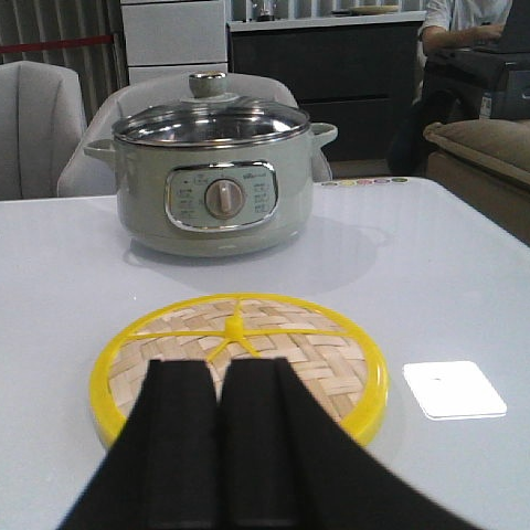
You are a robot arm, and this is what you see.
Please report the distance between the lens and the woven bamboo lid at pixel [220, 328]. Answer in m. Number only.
0.426
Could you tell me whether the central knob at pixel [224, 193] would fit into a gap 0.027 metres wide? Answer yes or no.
no
